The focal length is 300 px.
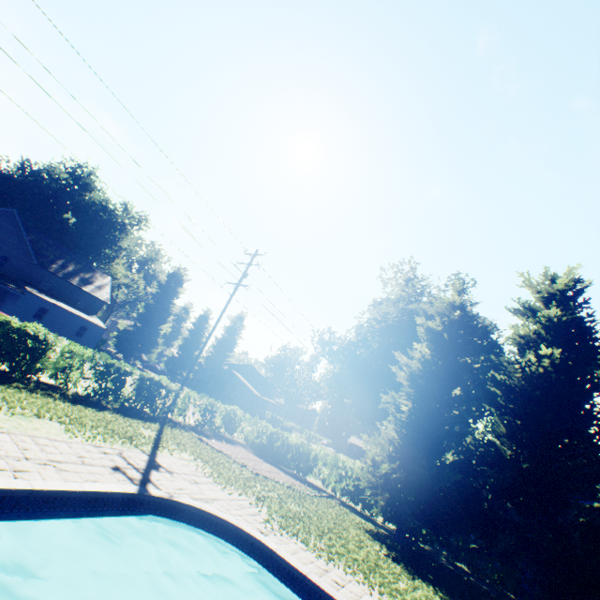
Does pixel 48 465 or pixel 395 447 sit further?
pixel 395 447

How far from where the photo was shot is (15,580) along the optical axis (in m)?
4.75

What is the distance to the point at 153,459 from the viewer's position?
28.7 feet

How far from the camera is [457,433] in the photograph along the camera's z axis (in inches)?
525

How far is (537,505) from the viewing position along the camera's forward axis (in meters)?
11.0

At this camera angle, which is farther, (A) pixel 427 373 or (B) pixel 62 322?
(B) pixel 62 322

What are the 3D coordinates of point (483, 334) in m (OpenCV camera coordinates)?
(19.66, 3.67, 32.19)

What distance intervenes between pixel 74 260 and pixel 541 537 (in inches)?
2219

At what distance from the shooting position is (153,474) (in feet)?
25.0

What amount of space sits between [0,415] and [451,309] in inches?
700

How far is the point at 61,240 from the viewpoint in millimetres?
49062

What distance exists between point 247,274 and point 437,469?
15.5 metres

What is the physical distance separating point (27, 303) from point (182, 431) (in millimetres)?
33157

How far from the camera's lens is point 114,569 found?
6000mm

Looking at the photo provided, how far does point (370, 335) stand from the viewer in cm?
2925

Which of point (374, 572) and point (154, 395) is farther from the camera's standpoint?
point (154, 395)

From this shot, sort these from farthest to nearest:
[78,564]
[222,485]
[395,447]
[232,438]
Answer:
[232,438], [395,447], [222,485], [78,564]

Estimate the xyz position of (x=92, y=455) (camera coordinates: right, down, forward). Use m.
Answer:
(-4.93, 3.68, 7.12)

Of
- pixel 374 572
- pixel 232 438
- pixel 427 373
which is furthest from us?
pixel 232 438

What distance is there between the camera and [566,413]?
11.7 metres

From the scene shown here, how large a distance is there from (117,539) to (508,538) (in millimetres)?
11434

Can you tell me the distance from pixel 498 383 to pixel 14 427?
1633 cm

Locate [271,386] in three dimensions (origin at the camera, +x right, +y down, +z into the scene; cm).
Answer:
(-683, 2070, 7162)
